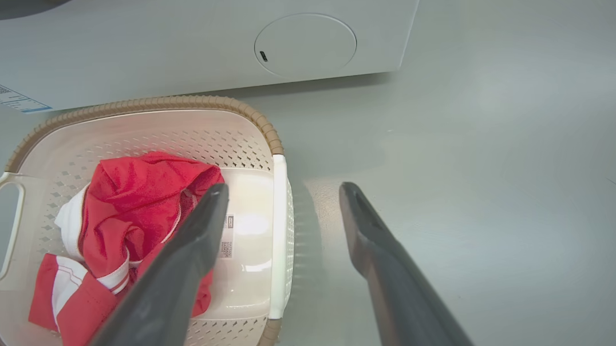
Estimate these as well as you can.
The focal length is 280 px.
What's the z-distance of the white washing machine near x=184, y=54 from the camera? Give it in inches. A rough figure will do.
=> ~13 in
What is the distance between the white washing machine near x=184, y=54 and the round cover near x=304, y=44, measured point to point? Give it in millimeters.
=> ~142 mm
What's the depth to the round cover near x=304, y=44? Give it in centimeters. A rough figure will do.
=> ~32 cm
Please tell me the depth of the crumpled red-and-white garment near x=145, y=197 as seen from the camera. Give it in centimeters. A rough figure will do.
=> ~30 cm
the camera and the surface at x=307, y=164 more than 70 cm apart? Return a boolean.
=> false
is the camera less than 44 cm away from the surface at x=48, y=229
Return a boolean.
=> true
